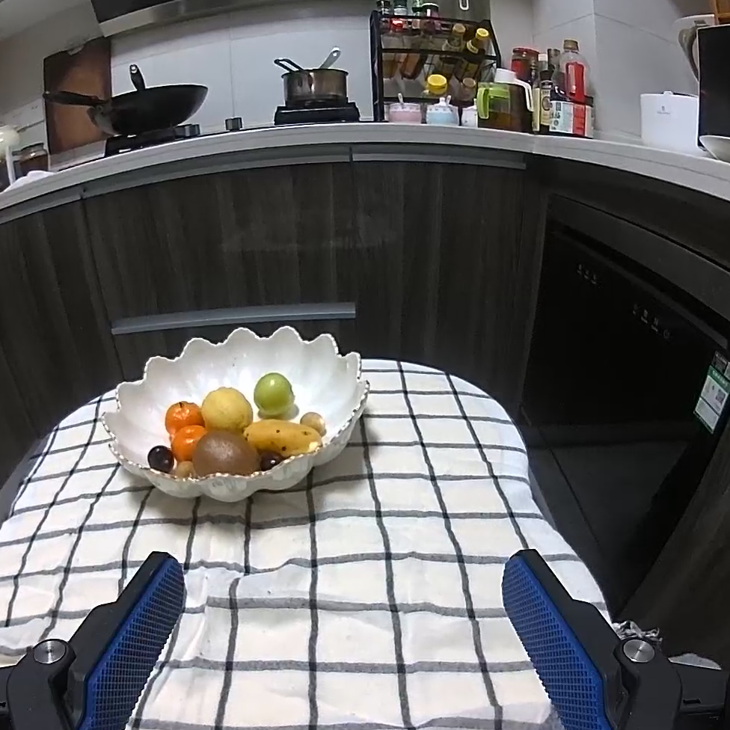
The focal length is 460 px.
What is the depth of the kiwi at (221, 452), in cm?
44.6
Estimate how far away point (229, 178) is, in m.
0.825
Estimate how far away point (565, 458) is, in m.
0.853
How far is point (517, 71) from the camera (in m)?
0.906
